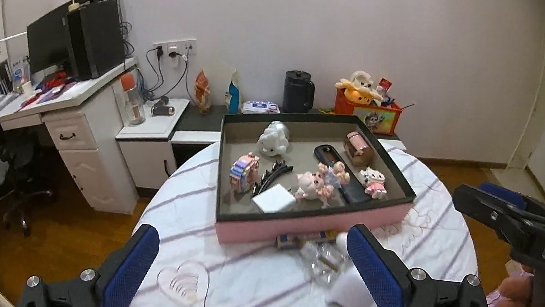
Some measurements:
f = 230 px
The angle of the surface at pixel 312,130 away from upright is 14°.
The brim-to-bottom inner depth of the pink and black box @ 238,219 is 52 mm.
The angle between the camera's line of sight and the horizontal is 37°.
